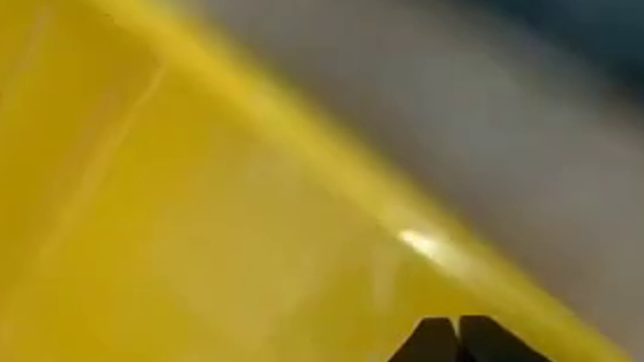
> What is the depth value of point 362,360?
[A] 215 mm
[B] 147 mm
A
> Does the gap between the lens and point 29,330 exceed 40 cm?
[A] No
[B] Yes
A
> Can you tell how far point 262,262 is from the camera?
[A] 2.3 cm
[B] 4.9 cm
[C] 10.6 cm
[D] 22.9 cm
D
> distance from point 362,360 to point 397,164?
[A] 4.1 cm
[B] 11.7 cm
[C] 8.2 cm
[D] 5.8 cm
D
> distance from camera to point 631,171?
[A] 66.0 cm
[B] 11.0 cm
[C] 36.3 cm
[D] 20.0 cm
D
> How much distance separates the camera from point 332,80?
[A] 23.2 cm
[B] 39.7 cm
A
